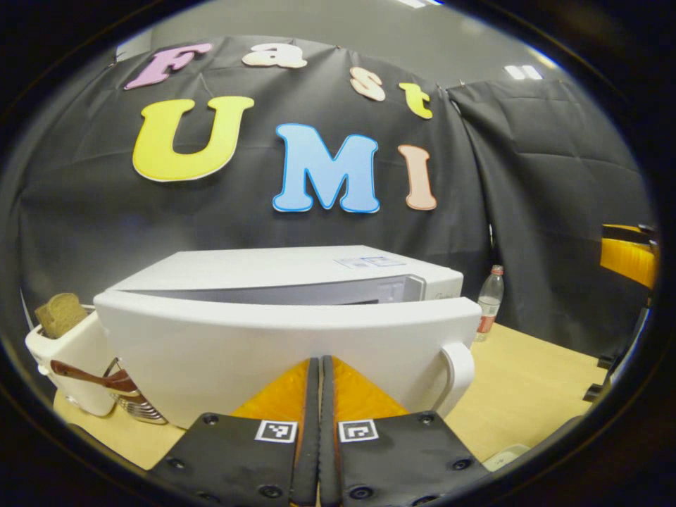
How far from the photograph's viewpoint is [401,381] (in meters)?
0.143

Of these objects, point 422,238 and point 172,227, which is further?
point 422,238

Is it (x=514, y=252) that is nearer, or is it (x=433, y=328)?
(x=433, y=328)

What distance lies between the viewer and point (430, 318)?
0.143 m

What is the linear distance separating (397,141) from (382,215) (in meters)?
0.377

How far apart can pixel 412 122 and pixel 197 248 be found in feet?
3.354

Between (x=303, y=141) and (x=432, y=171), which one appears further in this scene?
(x=432, y=171)

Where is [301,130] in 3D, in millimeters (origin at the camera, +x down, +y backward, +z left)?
(-428, -588, 103)

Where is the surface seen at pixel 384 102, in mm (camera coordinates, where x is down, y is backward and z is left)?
(-733, -746, -216)

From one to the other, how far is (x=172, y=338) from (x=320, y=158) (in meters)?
0.655

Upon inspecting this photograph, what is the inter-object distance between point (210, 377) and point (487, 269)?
123.3cm

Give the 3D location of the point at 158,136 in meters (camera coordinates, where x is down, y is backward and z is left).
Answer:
(-0.373, -0.386, 0.483)

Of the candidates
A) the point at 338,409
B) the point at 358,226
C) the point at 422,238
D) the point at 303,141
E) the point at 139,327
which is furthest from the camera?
the point at 422,238

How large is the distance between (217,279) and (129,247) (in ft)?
1.479

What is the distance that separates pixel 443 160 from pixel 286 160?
779 millimetres

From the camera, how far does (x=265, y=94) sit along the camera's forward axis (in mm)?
520

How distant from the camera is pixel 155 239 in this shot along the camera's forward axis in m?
0.432

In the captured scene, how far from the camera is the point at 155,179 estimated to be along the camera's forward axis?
406mm

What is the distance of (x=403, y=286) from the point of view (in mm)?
269

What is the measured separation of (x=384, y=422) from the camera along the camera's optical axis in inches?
2.46

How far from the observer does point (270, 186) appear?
0.574 meters

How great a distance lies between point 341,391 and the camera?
94 millimetres

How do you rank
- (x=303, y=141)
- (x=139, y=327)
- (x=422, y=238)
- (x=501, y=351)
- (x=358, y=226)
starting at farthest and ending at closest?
1. (x=422, y=238)
2. (x=358, y=226)
3. (x=303, y=141)
4. (x=501, y=351)
5. (x=139, y=327)
